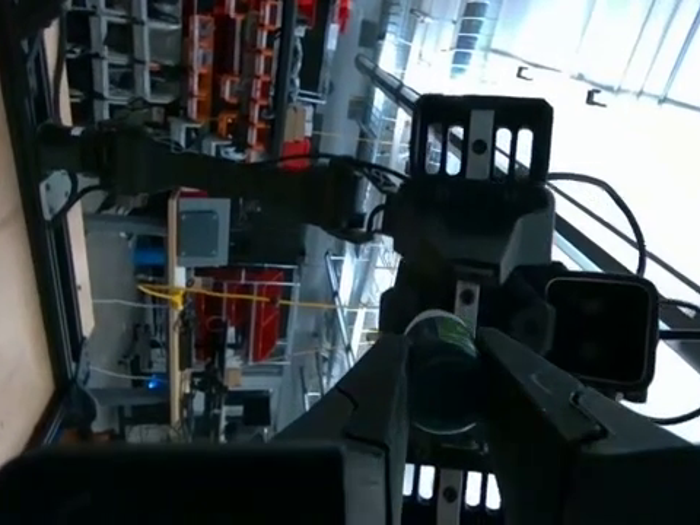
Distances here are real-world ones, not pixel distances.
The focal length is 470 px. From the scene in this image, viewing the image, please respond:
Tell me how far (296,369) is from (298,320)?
566mm

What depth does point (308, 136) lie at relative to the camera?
2.299 metres

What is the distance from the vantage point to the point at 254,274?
5.063m

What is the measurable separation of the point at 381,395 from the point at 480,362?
0.029m

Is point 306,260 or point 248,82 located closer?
point 248,82

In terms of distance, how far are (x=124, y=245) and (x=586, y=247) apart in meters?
3.166

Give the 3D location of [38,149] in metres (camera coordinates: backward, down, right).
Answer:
(-0.585, -0.132, -0.361)

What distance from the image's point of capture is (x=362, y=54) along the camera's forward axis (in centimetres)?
478.0

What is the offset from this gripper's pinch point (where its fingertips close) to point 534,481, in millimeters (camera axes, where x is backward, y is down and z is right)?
(40, 13, 6)

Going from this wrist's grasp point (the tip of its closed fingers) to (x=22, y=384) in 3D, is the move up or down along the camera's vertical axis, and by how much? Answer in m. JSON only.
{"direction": "down", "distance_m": 0.135}

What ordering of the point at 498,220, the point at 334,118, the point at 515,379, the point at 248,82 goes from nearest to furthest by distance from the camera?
the point at 515,379
the point at 498,220
the point at 248,82
the point at 334,118

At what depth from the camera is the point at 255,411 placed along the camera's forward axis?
455.3cm

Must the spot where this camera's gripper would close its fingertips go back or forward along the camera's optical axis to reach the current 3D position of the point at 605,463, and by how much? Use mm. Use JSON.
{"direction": "back", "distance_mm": 60}

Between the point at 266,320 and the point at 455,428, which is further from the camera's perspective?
the point at 266,320

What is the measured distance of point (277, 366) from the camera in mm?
5300

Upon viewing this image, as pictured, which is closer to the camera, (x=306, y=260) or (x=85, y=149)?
(x=85, y=149)

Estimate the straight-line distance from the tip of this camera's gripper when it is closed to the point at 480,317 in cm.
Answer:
8.4

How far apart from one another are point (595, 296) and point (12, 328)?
0.651 metres

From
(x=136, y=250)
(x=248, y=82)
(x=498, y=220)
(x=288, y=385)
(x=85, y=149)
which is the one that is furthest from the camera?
(x=288, y=385)

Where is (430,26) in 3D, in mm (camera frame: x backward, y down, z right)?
(-4338, -2191, 756)

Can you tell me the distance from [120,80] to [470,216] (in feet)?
7.084

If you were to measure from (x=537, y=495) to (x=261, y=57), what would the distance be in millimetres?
2185

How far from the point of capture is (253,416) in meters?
4.533

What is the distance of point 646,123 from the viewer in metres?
2.561

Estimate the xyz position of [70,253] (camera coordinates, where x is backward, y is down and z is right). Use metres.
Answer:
(-0.714, -0.013, -0.397)

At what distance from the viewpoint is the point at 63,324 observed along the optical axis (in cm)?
70.6

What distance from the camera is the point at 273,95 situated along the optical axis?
2.113 metres
